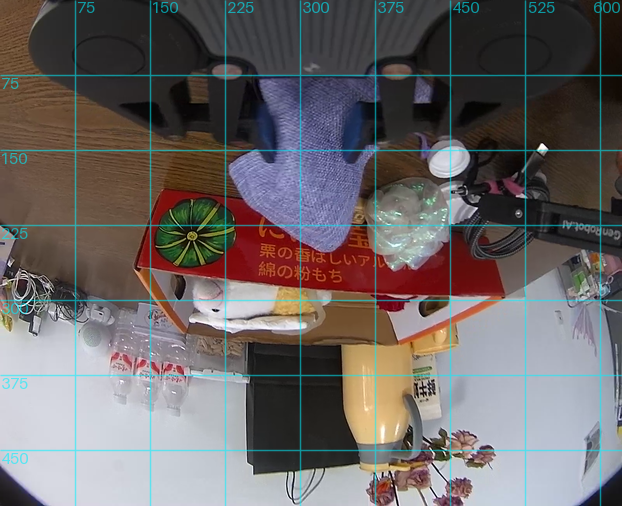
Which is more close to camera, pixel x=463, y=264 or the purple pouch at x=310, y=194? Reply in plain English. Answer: Between pixel x=463, y=264 and the purple pouch at x=310, y=194, the lens is nearest to the purple pouch at x=310, y=194.
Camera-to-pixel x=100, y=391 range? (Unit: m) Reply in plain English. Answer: The distance between the lens and pixel x=100, y=391 is 0.454 meters.
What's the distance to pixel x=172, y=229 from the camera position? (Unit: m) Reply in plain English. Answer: The camera sees pixel x=172, y=229 at a depth of 0.192 meters.
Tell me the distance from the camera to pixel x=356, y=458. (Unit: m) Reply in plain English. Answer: The scene depth at pixel x=356, y=458 is 0.483 meters.
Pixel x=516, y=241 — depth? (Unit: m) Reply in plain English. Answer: Pixel x=516, y=241 has a depth from the camera of 0.216 meters.
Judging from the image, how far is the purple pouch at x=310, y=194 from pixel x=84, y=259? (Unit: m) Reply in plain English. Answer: From the purple pouch at x=310, y=194 to pixel x=84, y=259 it is 0.401 meters.
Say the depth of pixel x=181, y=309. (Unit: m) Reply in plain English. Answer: The z-distance from the camera to pixel x=181, y=309 is 0.318 meters.
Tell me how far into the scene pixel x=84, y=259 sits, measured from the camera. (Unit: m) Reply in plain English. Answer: The camera is separated from pixel x=84, y=259 by 0.339 meters.
